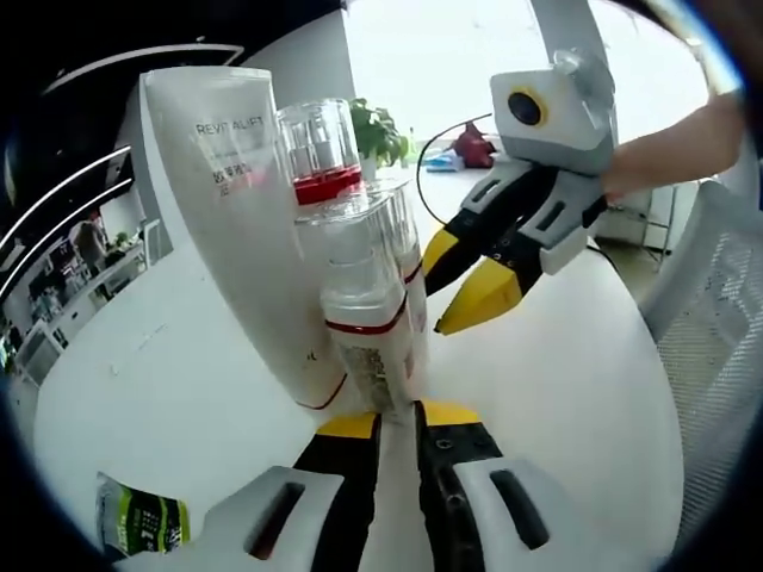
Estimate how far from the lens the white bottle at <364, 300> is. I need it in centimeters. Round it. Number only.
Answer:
8
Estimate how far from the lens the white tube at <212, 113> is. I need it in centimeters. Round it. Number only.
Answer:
5
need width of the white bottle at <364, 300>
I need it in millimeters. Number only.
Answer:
29
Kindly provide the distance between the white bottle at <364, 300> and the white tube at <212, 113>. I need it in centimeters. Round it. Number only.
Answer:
8
